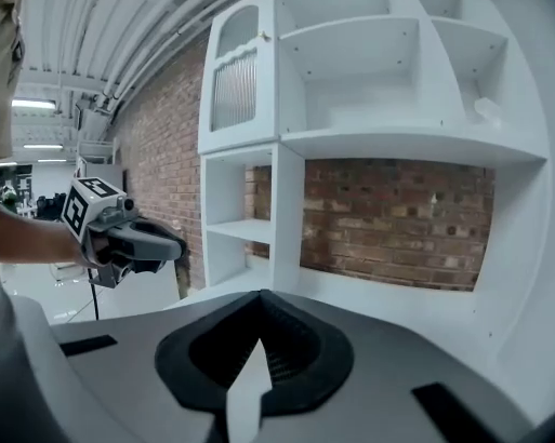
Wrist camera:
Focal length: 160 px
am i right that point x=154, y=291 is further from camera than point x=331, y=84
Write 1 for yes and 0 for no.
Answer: 1
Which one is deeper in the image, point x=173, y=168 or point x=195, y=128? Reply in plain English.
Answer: That's point x=173, y=168.
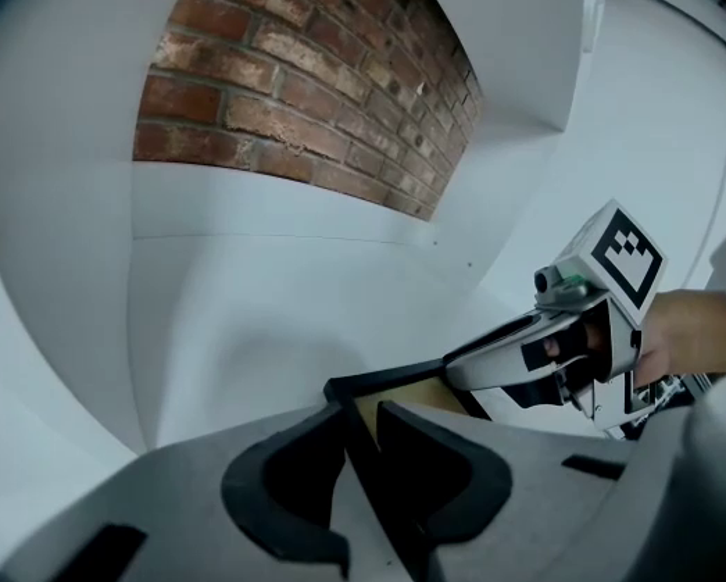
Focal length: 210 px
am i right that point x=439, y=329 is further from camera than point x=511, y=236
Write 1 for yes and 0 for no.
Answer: 0
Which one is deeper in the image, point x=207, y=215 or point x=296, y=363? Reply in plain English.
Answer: That's point x=207, y=215.
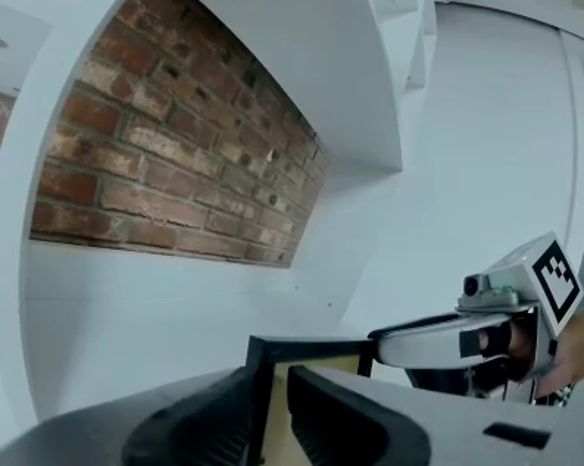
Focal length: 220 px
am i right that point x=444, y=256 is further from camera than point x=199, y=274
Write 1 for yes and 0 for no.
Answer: 1
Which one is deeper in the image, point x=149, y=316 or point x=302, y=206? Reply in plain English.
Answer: That's point x=302, y=206.
